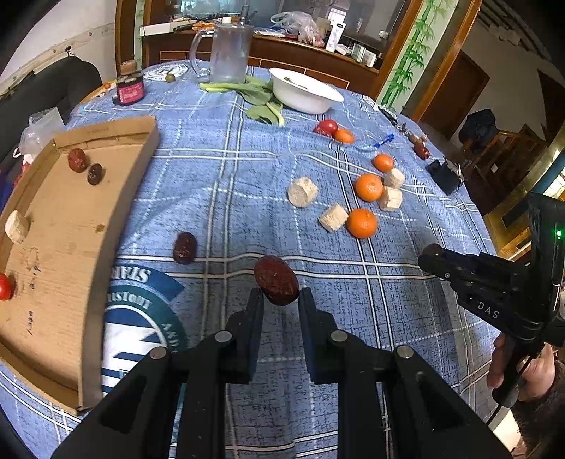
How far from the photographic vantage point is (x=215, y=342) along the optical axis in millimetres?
71

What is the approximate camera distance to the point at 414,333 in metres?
0.176

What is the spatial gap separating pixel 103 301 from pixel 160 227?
0.083 m

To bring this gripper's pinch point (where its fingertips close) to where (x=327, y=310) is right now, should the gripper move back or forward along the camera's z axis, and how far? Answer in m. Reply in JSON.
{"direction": "forward", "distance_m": 0.042}

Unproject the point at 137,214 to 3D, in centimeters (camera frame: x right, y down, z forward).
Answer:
(-14.0, -2.3, 17.6)

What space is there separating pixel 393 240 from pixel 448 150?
436.3 centimetres

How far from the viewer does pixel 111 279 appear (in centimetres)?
13.8

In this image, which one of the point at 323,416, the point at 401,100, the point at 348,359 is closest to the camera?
the point at 348,359

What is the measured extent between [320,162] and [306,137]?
0.189ft

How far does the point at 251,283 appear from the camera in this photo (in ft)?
0.554

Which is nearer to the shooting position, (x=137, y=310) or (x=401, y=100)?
(x=137, y=310)

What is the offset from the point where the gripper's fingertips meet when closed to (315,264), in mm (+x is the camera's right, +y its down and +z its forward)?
(31, -11, 63)

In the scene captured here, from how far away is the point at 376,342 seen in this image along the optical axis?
165 millimetres

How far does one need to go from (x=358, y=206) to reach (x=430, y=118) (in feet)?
15.940

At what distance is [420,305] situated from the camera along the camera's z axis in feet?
0.640

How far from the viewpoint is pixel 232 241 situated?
186 millimetres

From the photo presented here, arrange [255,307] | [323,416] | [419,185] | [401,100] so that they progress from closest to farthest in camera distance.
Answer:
[255,307] < [323,416] < [419,185] < [401,100]

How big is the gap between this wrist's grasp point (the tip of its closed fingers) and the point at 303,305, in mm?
33

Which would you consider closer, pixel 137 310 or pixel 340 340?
pixel 340 340

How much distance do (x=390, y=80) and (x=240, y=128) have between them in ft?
3.337

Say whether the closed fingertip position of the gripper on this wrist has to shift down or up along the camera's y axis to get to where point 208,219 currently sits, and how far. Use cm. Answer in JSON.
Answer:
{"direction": "up", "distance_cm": 5.1}

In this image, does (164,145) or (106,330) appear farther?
(164,145)

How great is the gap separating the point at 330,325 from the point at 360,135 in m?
0.373

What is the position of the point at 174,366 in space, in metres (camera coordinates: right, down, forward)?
(-0.040, 0.048, 0.063)

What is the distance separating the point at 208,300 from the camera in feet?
0.505

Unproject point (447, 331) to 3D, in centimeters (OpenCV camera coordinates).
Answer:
(19.8, 11.2, 18.3)

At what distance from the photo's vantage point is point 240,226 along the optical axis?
197 millimetres
